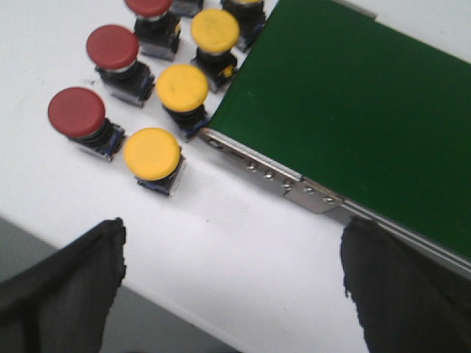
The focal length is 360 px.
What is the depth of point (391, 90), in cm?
28.1
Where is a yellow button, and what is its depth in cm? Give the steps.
Location: (152, 148)
Opposite edges: (128, 165), (177, 141)
Size in pixels = sqrt((177 - 128)**2 + (165 - 141)**2) = 55 px
Physical size ~ 3.7 cm
Distance from the camera = focal length * physical size / size in pixels = 360 * 3.7 / 55 = 24.2 cm
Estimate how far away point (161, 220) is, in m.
0.312
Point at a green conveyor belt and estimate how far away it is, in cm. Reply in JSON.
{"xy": [357, 106], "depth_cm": 27.6}
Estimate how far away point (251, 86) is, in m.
0.274
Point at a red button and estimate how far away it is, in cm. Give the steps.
Location: (76, 110)
Opposite edges: (48, 112), (104, 112)
Size in pixels = 104 - 48 = 56 px
Physical size ~ 3.7 cm
Distance from the camera = focal length * physical size / size in pixels = 360 * 3.7 / 56 = 23.8 cm
